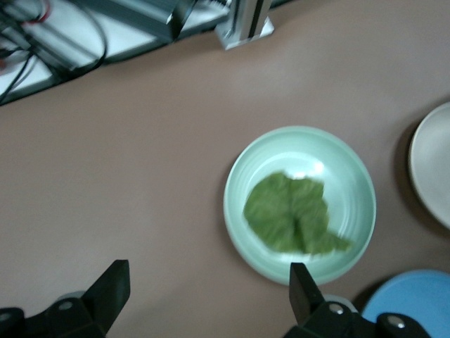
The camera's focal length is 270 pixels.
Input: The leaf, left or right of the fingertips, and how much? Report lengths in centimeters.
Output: 8.5 centimetres right
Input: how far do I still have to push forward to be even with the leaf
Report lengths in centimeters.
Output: 19.1 centimetres
